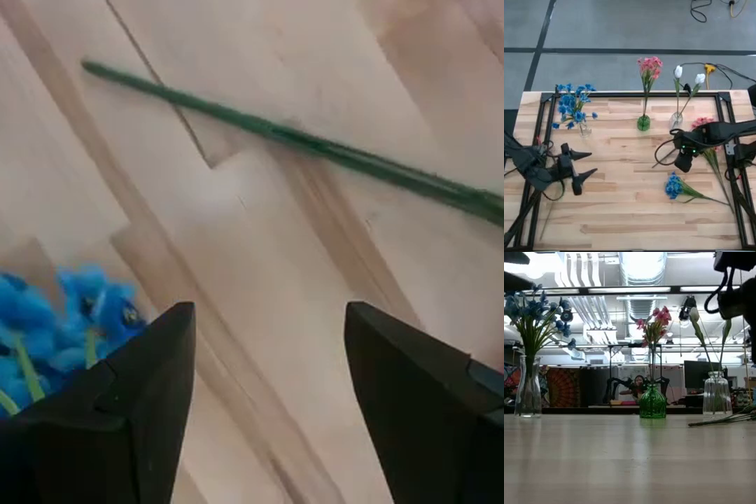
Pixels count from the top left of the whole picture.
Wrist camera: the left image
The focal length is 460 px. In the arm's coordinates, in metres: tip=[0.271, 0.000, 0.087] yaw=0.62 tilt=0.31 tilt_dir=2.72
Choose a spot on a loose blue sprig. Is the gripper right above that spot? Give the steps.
Loose blue sprig: pixel (5, 343)
Going straight down, the gripper lands at: (297, 270)
Offset right in the picture ≈ -0.110 m
Offset up in the picture ≈ -0.026 m
Picture right, in the arm's axes = (cos(yaw), sin(yaw)) = (cos(0.62), sin(0.62)) = (0.814, 0.581)
Picture up, in the arm's axes = (-sin(yaw), cos(yaw)) = (-0.581, 0.814)
Move = offset right · picture right + offset up · picture up = -0.110 · (0.814, 0.581) + (-0.026) · (-0.581, 0.814) = (-0.074, -0.085) m
New position = tip + move = (0.271, 0.000) + (-0.074, -0.085) = (0.197, -0.085) m
Distance to move = √((-0.074)² + (-0.085)²) = 0.113 m
Lined up (within 0.02 m)? 0.113 ≥ 0.02, so no
